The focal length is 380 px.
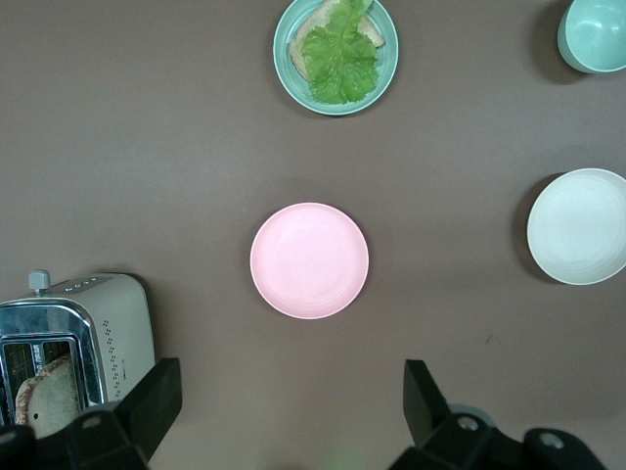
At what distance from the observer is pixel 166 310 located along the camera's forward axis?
675mm

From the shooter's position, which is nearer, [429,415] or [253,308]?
[429,415]

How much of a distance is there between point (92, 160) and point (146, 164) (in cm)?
9.2

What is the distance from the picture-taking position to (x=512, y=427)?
0.70 m

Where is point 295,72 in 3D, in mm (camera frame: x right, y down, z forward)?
(-33, -269, 612)

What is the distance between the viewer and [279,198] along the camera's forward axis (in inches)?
25.60

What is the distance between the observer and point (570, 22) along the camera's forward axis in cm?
59.0

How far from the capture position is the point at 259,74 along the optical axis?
0.62 m

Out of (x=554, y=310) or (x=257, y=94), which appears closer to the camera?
(x=257, y=94)

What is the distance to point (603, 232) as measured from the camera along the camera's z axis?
64.1 cm

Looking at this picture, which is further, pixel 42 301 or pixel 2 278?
pixel 2 278

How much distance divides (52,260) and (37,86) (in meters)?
0.29

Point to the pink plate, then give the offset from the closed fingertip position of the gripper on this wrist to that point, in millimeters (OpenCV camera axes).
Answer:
(310, 260), offset (1, -25, 497)

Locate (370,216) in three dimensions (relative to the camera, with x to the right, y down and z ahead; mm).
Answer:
(93, -38, 654)

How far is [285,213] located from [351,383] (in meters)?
0.33

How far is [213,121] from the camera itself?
0.63 m

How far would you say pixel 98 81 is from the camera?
0.62m

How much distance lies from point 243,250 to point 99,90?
1.167ft
